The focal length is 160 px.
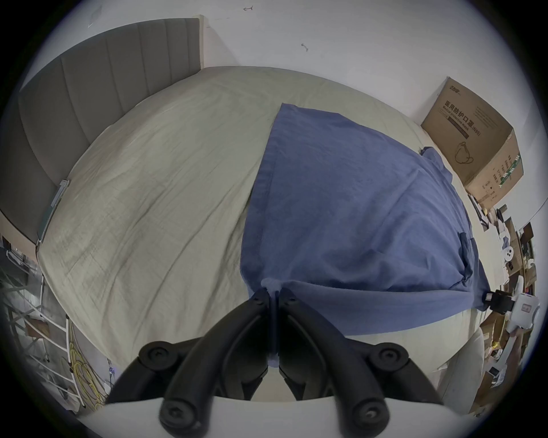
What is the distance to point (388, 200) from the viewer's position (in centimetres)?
21.8

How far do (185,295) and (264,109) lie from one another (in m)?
0.37

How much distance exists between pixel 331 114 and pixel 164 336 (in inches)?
19.40

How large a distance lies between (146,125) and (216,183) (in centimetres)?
28.4

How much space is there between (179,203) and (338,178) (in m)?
0.22

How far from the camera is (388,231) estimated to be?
18.5 cm

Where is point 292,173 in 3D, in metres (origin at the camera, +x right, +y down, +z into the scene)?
(0.025, -0.062, 0.214)

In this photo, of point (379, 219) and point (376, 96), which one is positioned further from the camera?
point (376, 96)

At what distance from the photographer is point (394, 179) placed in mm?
252

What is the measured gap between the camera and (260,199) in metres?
0.19

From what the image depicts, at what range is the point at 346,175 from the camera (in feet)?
0.76

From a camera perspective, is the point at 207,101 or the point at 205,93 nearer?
the point at 207,101

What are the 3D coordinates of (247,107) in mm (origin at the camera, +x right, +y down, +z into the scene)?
(-60, -251, 305)

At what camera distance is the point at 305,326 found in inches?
2.53

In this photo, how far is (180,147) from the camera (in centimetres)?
21.9

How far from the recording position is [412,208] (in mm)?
217

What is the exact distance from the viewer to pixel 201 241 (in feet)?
0.50

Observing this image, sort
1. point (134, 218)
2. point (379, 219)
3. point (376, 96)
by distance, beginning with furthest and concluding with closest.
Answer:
point (376, 96) > point (379, 219) > point (134, 218)

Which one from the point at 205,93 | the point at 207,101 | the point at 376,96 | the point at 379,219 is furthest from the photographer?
the point at 376,96

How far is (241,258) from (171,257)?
2.86 inches

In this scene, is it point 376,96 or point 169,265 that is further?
point 376,96

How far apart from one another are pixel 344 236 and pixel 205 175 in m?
0.19

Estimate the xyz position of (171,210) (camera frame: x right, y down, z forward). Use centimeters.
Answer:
(-11.9, -1.0, 16.4)
